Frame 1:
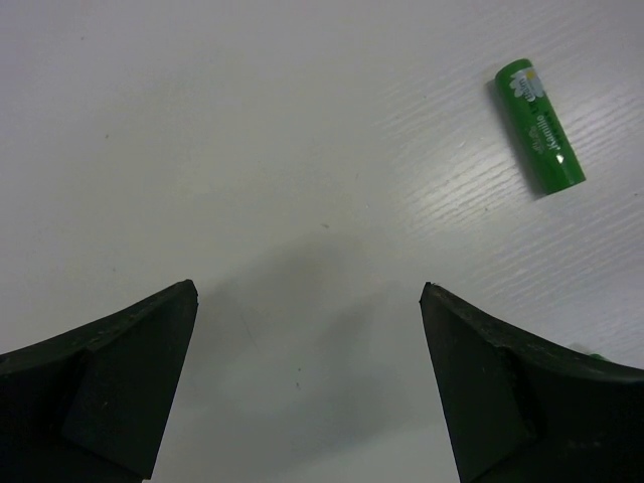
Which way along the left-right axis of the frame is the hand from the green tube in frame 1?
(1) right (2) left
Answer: 2
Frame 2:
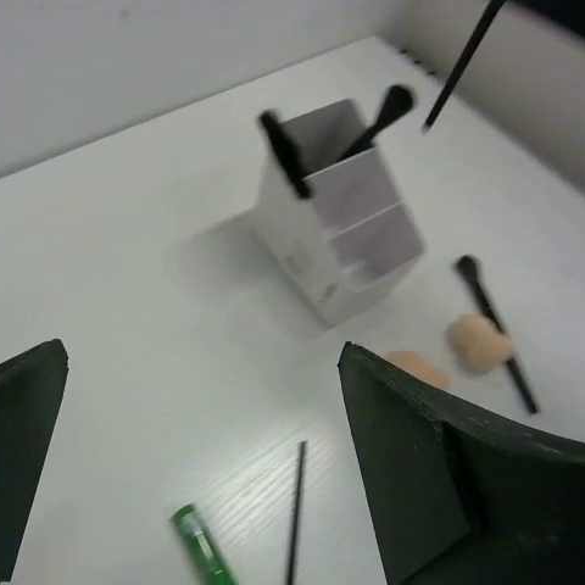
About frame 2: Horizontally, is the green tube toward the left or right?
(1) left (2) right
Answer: 1
